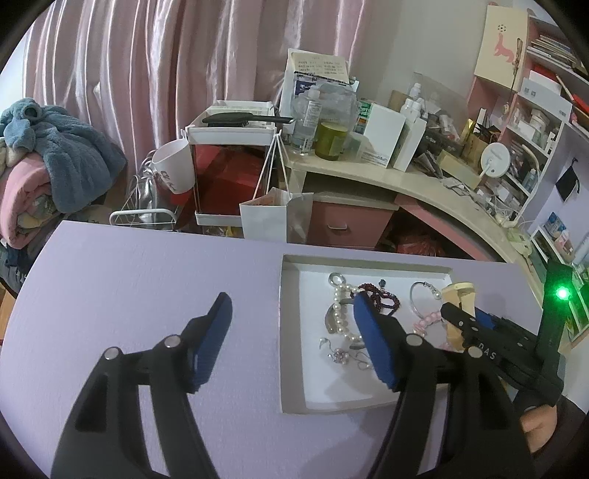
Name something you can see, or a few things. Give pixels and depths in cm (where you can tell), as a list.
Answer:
- white paper bag (265, 217): 55.0 cm
- pearl bracelet (340, 313)
- tray (291, 332): 23.8 cm

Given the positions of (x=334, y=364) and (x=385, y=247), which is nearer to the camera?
(x=334, y=364)

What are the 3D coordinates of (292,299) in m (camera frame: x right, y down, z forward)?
(-0.002, 0.071, 0.270)

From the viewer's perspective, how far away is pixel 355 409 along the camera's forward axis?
183mm

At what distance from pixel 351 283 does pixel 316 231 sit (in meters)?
0.445

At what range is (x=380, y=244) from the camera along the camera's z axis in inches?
40.39

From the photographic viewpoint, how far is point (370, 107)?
56.9 centimetres

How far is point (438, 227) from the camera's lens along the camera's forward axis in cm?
63.8

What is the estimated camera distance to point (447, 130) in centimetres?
76.3

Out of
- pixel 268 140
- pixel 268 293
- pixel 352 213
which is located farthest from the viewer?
pixel 352 213

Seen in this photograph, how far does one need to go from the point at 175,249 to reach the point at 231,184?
31.1 centimetres

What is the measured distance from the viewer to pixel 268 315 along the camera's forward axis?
0.823 ft

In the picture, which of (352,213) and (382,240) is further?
(382,240)

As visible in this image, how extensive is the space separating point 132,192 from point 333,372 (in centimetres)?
77.7

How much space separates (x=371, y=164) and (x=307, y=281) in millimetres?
529

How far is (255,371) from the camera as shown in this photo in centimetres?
20.2

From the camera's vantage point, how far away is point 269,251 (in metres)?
0.319

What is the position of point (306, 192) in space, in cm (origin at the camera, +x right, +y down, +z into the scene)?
(3.4, -13.0, 60.1)
